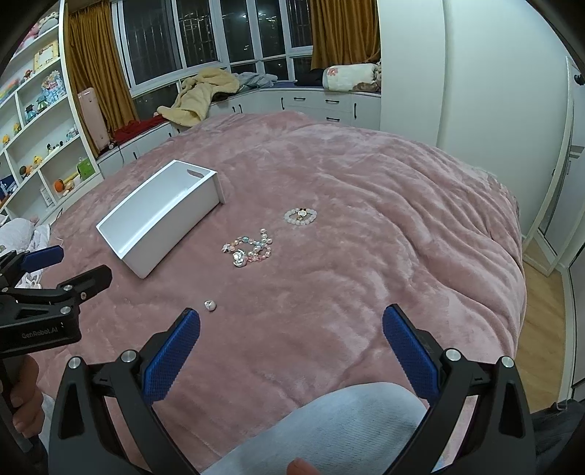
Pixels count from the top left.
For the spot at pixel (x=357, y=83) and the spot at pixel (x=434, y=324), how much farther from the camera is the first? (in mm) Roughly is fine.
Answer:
approximately 1100 millimetres
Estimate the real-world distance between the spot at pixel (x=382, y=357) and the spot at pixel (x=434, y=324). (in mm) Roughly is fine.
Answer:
approximately 86 millimetres
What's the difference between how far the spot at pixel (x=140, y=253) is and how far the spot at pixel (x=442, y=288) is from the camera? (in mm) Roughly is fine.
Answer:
approximately 76 millimetres
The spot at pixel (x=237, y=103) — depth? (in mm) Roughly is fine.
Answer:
approximately 1895 millimetres
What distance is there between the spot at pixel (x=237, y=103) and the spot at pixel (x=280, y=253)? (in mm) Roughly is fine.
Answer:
approximately 2111 millimetres
